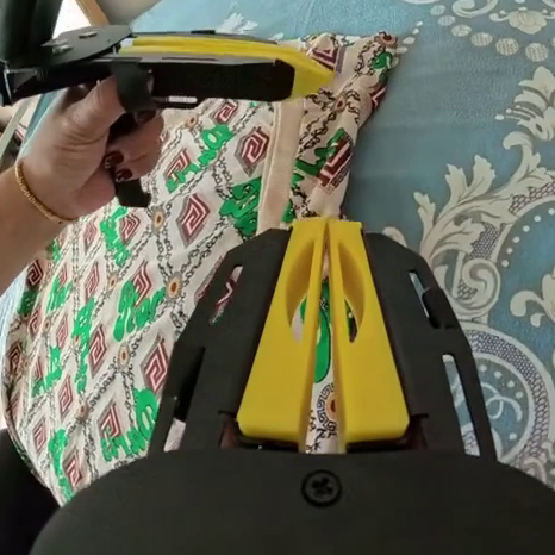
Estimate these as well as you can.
Is it more than 110 mm from the camera to the spot at pixel x=396, y=179?

Yes.

What's the additional depth of the spot at pixel x=61, y=313 compared with the spot at pixel x=247, y=367, in mm?

361 mm.

Along the camera's viewing axis, how much farther is the spot at pixel x=123, y=212 than the spot at pixel x=368, y=386, in mm?

338 mm.

Please compare the spot at pixel x=317, y=131 and the spot at pixel x=418, y=172 and say which is nearer to the camera.

The spot at pixel x=418, y=172.

